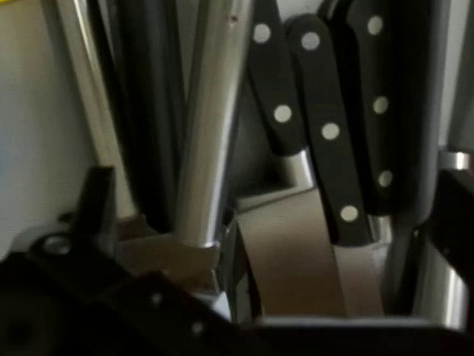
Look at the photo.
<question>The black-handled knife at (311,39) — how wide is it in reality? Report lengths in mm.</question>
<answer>19</answer>
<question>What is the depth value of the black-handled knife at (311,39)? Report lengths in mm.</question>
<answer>232</answer>
